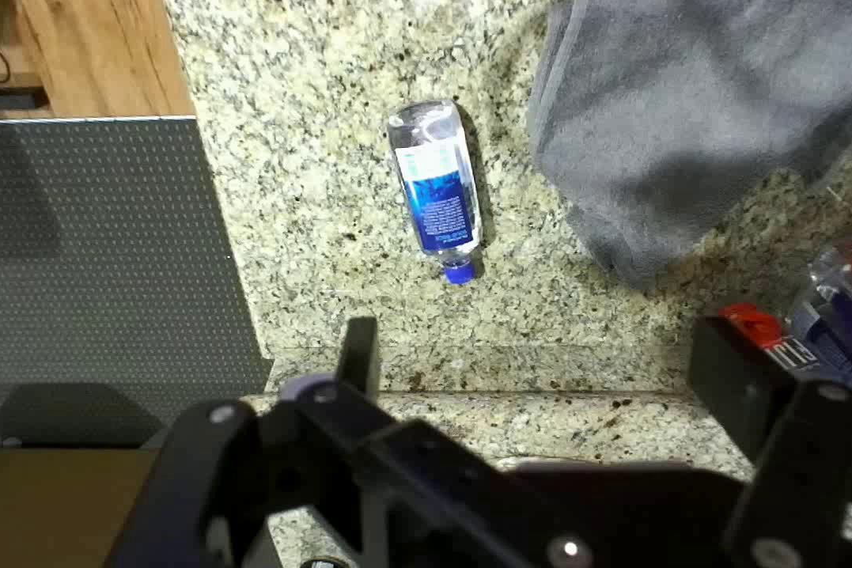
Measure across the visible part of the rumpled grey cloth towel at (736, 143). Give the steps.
Physical size ≈ 26.1 cm
Endpoints: (530, 143), (851, 143)
Apparent size = 851 - 530 = 321 px
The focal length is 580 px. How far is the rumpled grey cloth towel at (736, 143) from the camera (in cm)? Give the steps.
Distance from the camera = focal length * physical size / apparent size = 580 * 26.1 / 321 = 47.2 cm
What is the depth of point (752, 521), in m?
0.074
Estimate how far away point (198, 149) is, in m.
1.466
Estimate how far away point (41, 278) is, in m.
1.732
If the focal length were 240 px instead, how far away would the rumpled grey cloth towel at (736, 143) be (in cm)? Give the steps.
Distance from the camera = focal length * physical size / apparent size = 240 * 26.1 / 321 = 19.5 cm
